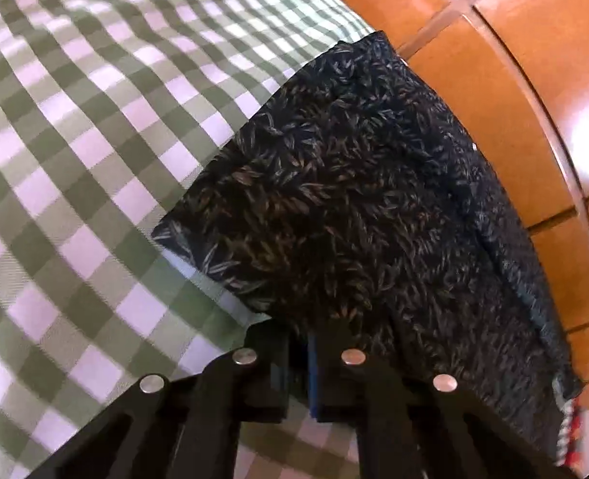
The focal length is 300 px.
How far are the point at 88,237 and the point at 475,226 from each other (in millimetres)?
269

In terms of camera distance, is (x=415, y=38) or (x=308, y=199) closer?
(x=308, y=199)

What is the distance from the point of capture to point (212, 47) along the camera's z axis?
153 mm

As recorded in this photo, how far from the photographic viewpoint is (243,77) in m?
0.159

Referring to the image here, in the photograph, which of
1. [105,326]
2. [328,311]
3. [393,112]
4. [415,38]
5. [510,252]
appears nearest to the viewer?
[105,326]

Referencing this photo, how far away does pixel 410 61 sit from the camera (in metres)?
0.357

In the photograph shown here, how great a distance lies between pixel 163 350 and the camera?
92 mm

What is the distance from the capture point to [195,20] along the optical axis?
5.98 inches

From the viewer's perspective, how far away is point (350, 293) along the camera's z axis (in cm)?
13.6

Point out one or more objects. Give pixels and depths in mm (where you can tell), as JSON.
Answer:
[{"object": "green-checked bedspread", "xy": [53, 145], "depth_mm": 82}, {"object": "tiled wooden floor", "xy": [559, 24]}]

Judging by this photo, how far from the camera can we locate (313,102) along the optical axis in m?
0.175

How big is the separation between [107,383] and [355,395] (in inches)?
3.07

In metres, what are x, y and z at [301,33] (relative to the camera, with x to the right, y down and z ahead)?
(0.007, -0.183, 0.218)

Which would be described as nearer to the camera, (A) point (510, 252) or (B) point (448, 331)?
(B) point (448, 331)

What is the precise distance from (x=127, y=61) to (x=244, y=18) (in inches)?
4.66

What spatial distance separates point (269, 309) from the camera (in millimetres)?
104

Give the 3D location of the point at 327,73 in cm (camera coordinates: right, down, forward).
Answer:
(2.4, -12.0, 19.1)

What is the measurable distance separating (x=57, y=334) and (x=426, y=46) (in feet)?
1.592
